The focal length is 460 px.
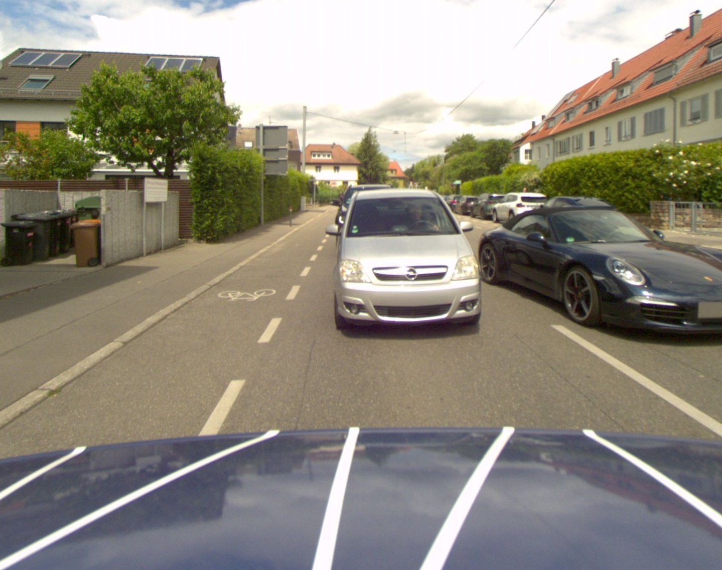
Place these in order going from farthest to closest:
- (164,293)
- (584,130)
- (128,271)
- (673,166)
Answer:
(584,130) → (673,166) → (128,271) → (164,293)

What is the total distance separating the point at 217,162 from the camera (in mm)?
13041

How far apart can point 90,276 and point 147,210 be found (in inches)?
108

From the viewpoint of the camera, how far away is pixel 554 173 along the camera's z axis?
2549cm

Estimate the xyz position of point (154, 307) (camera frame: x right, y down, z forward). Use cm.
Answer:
(-312, 30, 699)

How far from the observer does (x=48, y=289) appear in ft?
26.2

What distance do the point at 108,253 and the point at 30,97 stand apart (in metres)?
19.6

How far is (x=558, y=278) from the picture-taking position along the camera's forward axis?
5608 millimetres

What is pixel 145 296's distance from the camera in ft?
25.4

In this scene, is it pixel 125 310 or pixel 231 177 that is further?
pixel 231 177

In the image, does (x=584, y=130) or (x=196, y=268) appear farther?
(x=584, y=130)

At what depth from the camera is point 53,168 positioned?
730 inches

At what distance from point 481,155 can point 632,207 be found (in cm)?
3474

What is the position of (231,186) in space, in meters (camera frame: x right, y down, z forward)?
(-4.30, -3.26, 14.58)

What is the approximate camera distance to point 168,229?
41.2 ft

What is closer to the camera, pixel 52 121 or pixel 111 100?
pixel 111 100

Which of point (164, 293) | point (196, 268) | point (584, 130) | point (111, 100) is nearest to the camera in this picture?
point (164, 293)

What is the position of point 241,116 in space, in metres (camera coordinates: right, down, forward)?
(-4.36, -6.10, 15.61)

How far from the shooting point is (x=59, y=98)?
2257 cm

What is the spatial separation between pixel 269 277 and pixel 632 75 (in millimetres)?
40403

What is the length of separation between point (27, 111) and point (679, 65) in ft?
126

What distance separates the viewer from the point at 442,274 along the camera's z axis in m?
4.81

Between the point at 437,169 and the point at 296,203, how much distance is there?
1494 inches
